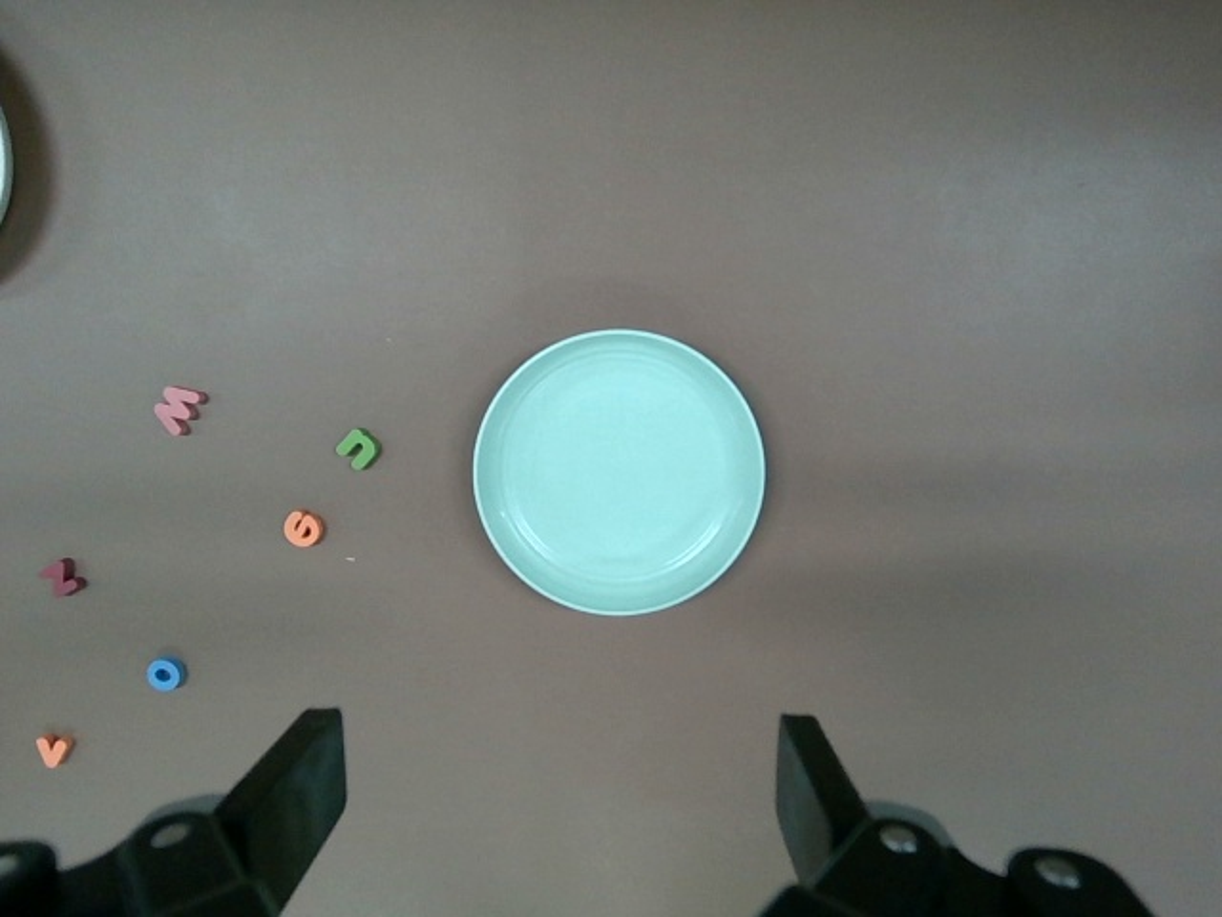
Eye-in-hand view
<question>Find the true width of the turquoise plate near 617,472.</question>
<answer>~19.8 cm</answer>
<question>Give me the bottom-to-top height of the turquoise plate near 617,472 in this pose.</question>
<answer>~2.0 cm</answer>
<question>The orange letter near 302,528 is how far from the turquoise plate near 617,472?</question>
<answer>~23.2 cm</answer>
